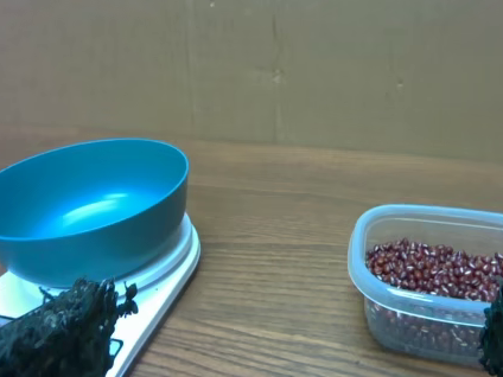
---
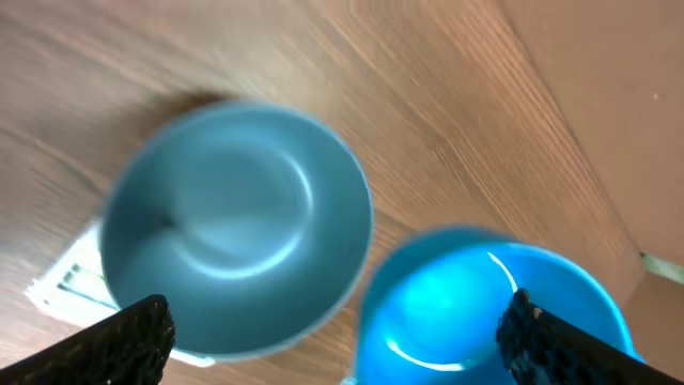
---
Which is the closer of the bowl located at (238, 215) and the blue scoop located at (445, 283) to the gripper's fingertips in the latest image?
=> blue scoop
